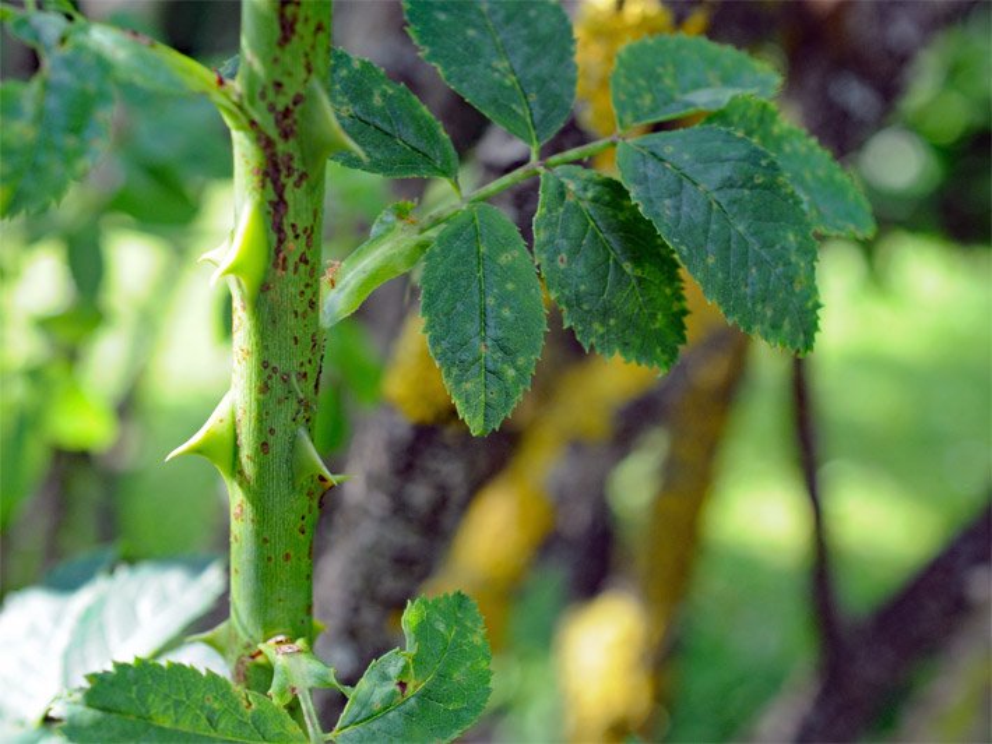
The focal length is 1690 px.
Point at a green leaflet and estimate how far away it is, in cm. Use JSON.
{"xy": [172, 709], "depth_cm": 17.0}
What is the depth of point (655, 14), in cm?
29.4
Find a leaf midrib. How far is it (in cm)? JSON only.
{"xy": [730, 222], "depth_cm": 18.9}
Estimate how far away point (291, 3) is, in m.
0.163
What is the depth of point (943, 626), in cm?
48.0
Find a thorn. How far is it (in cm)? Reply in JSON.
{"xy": [248, 251], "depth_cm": 16.5}
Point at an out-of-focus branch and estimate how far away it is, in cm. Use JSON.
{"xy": [820, 529], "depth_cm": 48.4}
